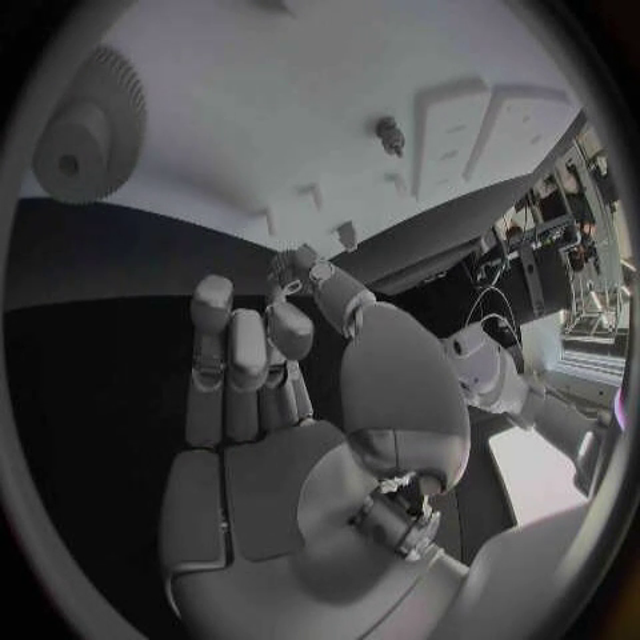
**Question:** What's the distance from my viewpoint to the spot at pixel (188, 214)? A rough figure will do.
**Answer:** Estimated at 10 cm.

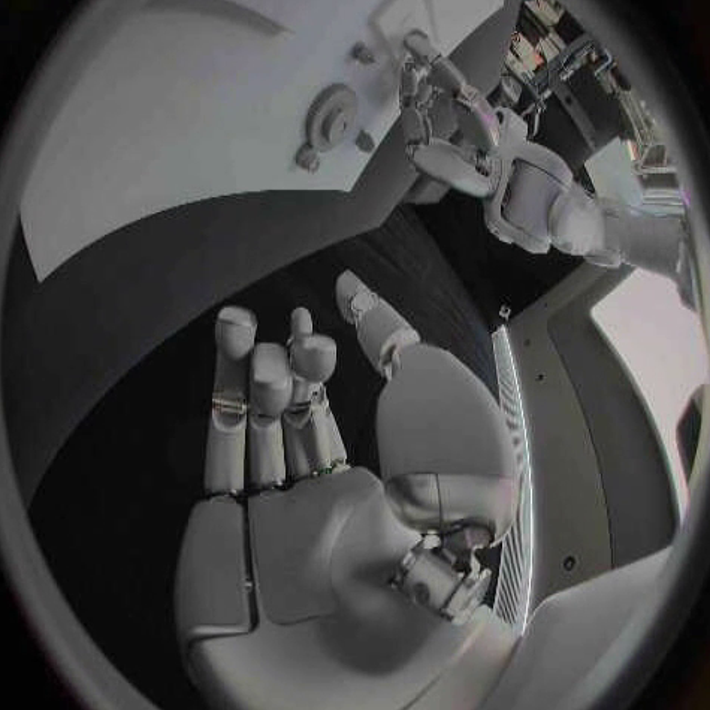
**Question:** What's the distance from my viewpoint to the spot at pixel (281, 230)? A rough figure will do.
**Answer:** Estimated at 26 cm.

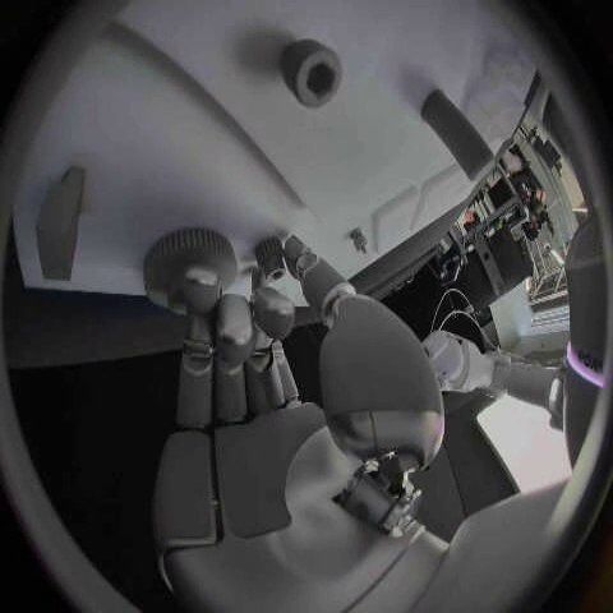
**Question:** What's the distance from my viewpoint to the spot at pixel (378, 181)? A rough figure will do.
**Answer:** Estimated at 10 cm.

